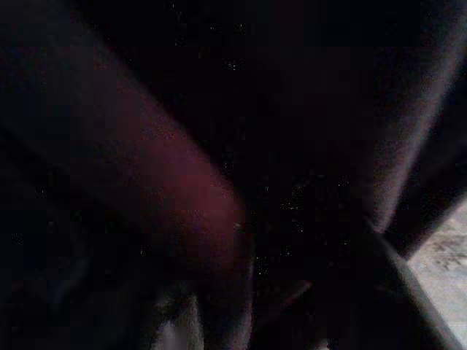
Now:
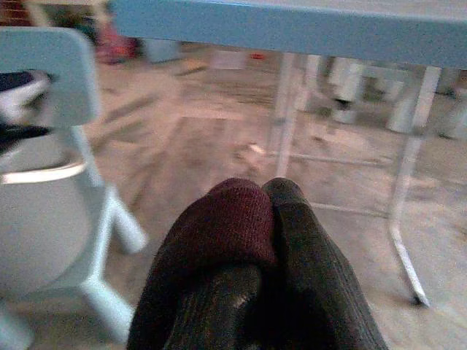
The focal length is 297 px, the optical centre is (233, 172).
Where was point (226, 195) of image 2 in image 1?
on the gripper
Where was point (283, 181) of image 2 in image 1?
on the gripper
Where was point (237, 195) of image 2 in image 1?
on the gripper
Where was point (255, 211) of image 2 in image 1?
on the gripper
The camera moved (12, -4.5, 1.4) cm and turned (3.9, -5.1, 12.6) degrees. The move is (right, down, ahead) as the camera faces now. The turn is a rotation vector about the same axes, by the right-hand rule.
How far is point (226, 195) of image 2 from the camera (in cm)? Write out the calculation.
Match in image 1: it moves with the camera, so can't triangulate
Estimated depth: about 6.9 cm
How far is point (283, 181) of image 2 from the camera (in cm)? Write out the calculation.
Match in image 1: it moves with the camera, so can't triangulate
Estimated depth: about 8.9 cm
